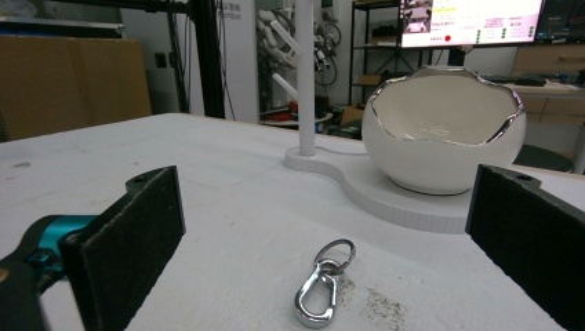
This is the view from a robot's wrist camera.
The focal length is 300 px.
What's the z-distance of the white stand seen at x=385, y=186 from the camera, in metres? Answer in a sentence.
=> In camera coordinates, the white stand seen at x=385, y=186 has a depth of 0.29 m.
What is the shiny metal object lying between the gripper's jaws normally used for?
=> Clipping or fastening things together
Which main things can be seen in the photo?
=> Metal clip with ring, white bowl, white stand, table, cardboard box, screen, shelves, gripper jaws
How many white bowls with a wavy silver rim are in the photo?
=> There is one white bowl with a wavy silver rim.
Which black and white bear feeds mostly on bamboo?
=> The giant panda feeds mostly on bamboo.
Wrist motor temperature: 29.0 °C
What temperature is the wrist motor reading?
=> The wrist motor is reading 29.0 °C.
